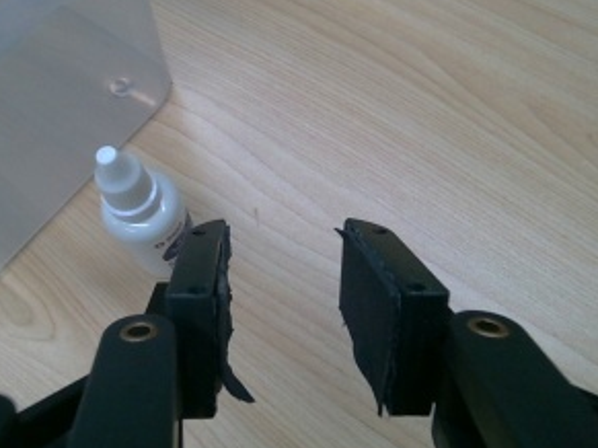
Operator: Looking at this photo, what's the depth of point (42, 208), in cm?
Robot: ~19.9 cm
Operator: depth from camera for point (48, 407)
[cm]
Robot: ~6.0 cm
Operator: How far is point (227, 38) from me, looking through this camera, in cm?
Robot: ~25.7 cm
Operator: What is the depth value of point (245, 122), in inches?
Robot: ~9.2 in
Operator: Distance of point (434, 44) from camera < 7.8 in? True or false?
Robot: false
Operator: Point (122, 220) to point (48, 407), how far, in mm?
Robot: ~99 mm
